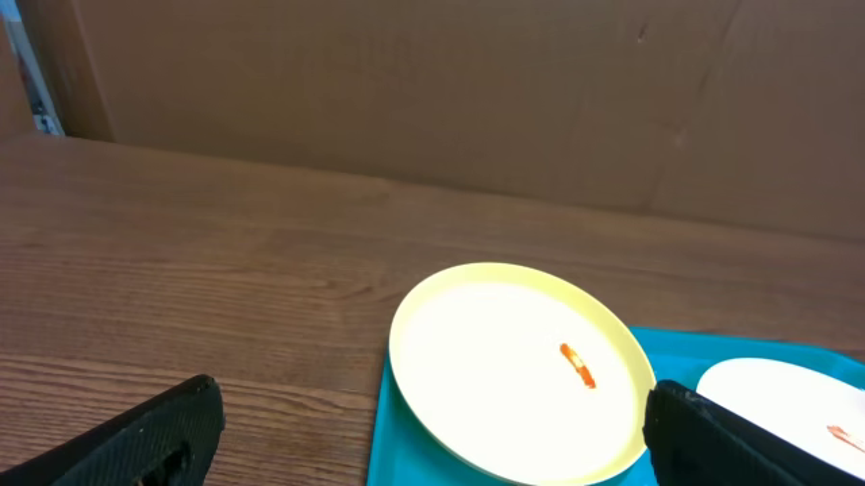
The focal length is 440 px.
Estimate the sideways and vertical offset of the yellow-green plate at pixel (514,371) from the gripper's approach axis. Right: 5.8 cm, then down: 15.2 cm
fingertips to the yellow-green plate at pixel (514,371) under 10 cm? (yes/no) No
